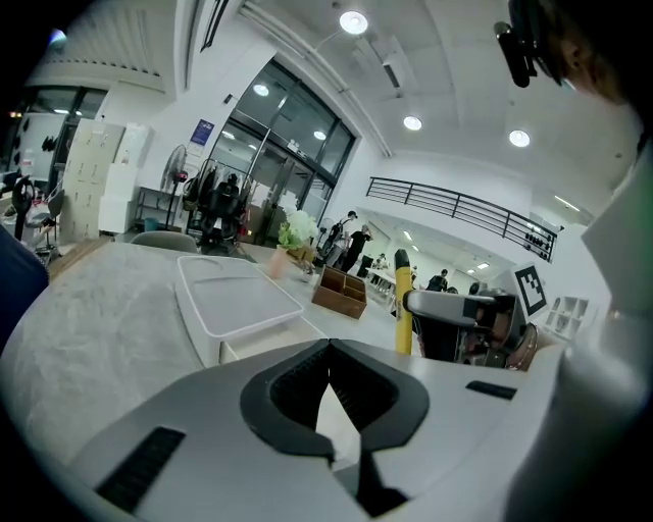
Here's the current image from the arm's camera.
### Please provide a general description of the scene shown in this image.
The image shows a bright indoor space with white walls, a high ceiling and large dark-framed windows, seen through a wide-angle lens. A pale table holding a white rectangular container is in front of the camera, with a black gripper in the foreground. Several people are visible in the background.

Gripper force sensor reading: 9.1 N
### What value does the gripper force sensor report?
9.1 N

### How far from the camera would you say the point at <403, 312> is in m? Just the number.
0.17

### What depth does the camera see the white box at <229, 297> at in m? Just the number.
0.25

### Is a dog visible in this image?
No, there is no dog visible.

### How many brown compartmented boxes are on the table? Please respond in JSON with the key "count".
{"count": 1}

